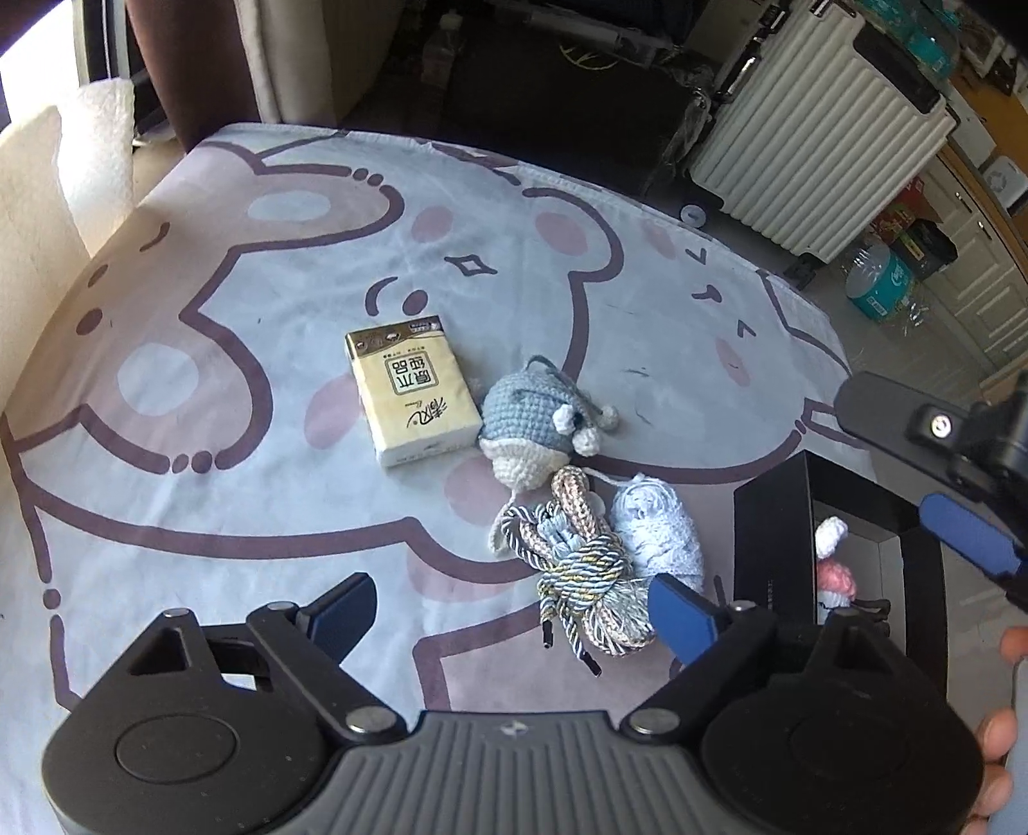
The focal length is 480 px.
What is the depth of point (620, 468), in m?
0.284
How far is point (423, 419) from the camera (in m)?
0.230
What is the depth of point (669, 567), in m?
0.222
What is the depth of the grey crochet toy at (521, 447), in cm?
24.0
